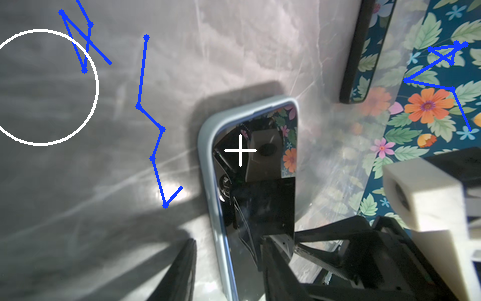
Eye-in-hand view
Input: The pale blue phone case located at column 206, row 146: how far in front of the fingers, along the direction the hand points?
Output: 1 cm
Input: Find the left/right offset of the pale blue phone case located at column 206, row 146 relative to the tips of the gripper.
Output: left: 1 cm
